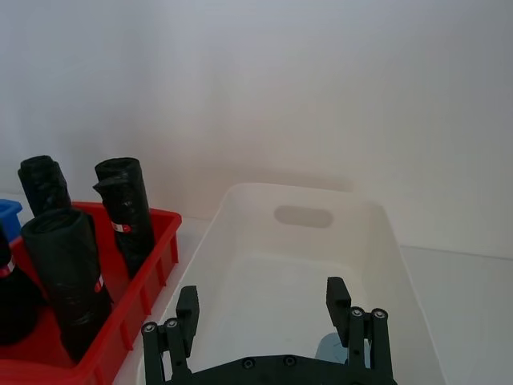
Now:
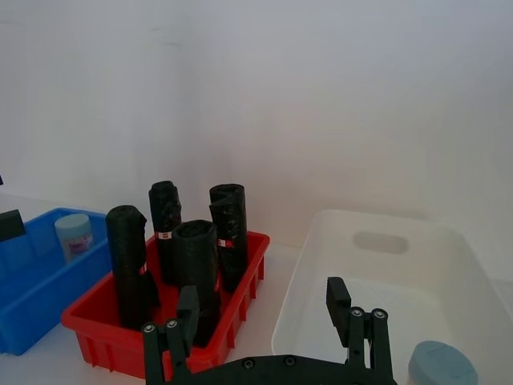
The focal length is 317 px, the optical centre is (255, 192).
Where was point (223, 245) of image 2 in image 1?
[120, 230]
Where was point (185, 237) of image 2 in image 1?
[41, 233]
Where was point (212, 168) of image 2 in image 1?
[118, 137]
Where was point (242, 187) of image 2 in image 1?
[137, 161]
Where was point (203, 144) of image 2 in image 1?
[104, 108]
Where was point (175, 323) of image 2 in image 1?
on the gripper
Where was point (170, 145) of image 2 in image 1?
[63, 109]
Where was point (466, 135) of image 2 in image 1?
[390, 97]
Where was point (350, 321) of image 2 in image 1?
on the gripper
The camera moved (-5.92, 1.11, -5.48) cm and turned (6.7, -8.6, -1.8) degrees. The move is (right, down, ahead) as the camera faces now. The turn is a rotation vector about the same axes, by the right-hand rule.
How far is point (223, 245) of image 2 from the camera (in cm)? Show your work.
Match in image 1: (120, 230)
Lens distortion: small
Without the rotation = (120, 230) rotated by (-6.7, 8.6, 1.8) degrees = (170, 262)
Shift in x = 170 - 223 = -53 px
Pixels from centre = 170 - 255 = -85 px
Depth = (focal length * move right - pixels from centre * move ahead) / shift = (317 * (-5.92) - (-85) * (-5.48)) / (-53) = (-1876.64 - 465.8) / (-53) = -2342.44 / (-53) = 44.2 cm
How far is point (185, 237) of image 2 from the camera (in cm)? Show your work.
Match in image 1: (41, 233)
Lens distortion: small
Without the rotation = (41, 233) rotated by (-6.7, 8.6, 1.8) degrees = (99, 261)
Shift in x = 99 - 185 = -86 px
Pixels from centre = 99 - 255 = -156 px
Depth = (focal length * move right - pixels from centre * move ahead) / shift = (317 * (-5.92) - (-156) * (-5.48)) / (-86) = (-1876.64 - 854.88) / (-86) = -2731.52 / (-86) = 31.8 cm
